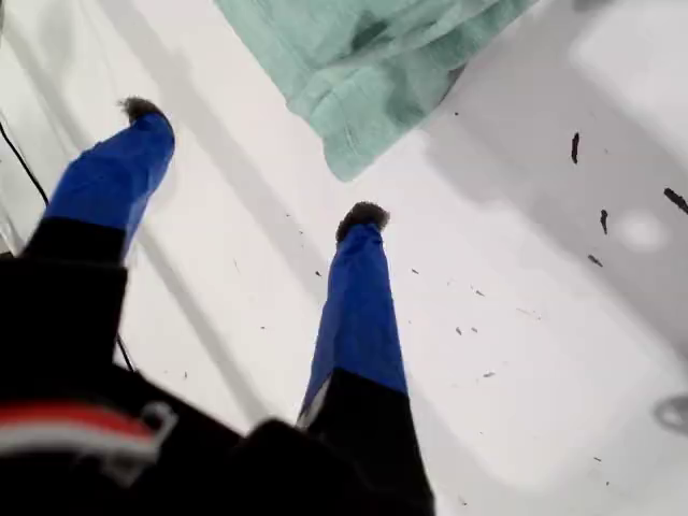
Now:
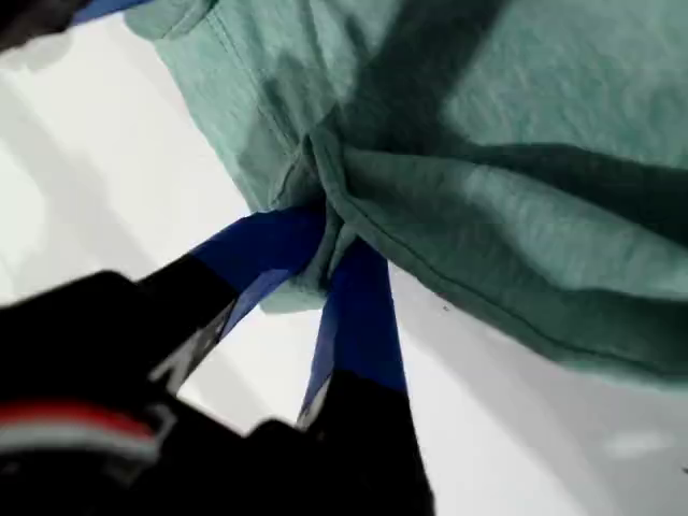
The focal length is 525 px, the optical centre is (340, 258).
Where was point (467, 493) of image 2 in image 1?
[421, 222]
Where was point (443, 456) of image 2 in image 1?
[403, 186]
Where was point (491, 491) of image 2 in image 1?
[436, 211]
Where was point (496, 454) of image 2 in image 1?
[432, 165]
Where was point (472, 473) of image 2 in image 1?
[422, 196]
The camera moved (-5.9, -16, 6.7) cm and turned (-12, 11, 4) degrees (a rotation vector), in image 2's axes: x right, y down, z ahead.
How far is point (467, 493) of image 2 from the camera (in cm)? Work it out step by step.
Match in image 1: (421, 222)
Lens distortion: small
With the camera's turn undone = (421, 222) rotated by (12, -11, -4) degrees = (314, 107)
Disparity in y = 107 - 493 = -386 px
Pixels from centre = 107 - 258 = -151 px
Depth = (focal length * move down - pixels from centre * move ahead) / disparity = (525 * (-16) - (-151) * 6.7) / (-386) = (-8400 - (-1011.7)) / (-386) = -7388.3 / (-386) = 19.1 cm
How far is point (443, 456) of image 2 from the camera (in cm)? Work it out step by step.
Match in image 1: (403, 186)
Lens distortion: small
With the camera's turn undone = (403, 186) rotated by (12, -11, -4) degrees = (293, 68)
Disparity in y = 68 - 456 = -388 px
Pixels from centre = 68 - 258 = -190 px
Depth = (focal length * move down - pixels from centre * move ahead) / disparity = (525 * (-16) - (-190) * 6.7) / (-388) = (-8400 - (-1273)) / (-388) = -7127 / (-388) = 18.4 cm
